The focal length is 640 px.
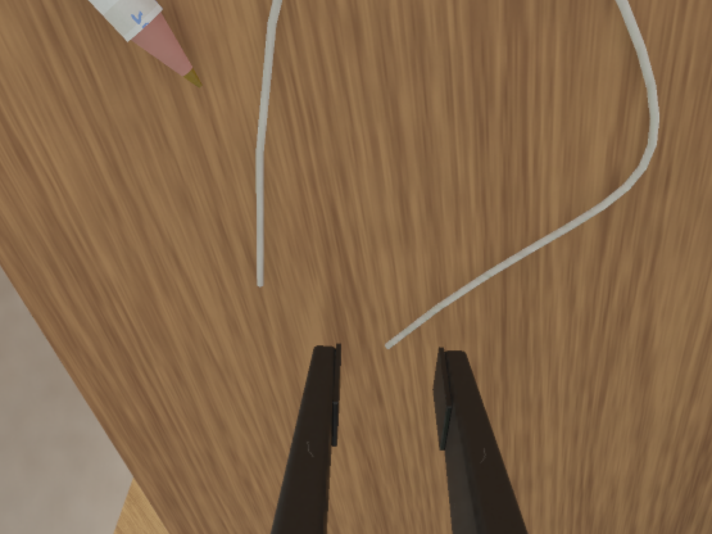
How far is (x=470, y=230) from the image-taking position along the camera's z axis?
26.2 cm

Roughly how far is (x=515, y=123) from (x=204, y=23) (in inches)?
4.47

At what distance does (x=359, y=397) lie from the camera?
12.97 inches

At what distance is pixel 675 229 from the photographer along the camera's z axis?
0.258 m

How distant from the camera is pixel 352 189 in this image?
0.252 m

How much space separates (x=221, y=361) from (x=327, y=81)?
155 mm

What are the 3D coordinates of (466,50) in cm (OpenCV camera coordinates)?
(3.7, -7.3, 21.7)

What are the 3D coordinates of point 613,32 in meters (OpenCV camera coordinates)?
(0.085, -0.077, 0.212)

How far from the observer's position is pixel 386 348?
1.006 ft

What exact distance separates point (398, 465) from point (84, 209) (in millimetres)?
218

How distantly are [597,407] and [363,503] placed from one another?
0.502 ft

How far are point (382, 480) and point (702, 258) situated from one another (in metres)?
0.211

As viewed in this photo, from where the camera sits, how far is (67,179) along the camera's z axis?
254mm

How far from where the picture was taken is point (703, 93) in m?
0.223

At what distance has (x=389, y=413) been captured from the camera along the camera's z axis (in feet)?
1.105

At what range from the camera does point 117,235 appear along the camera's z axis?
271 millimetres

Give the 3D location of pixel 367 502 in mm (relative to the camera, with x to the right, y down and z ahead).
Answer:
(7, 144, 390)

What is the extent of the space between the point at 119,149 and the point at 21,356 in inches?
24.76
